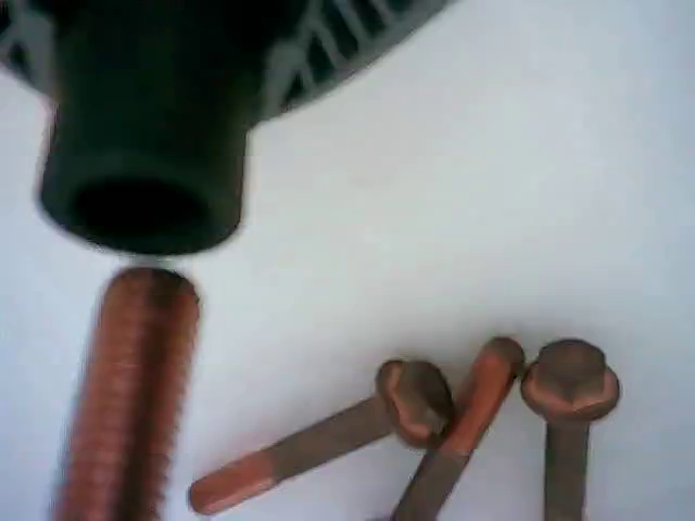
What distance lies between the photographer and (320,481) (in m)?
0.198

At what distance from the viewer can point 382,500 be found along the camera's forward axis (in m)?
0.202

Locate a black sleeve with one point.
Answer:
(147,142)

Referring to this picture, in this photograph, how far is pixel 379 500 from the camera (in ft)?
0.663

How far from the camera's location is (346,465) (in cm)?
20.1

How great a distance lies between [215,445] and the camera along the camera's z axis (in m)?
0.202
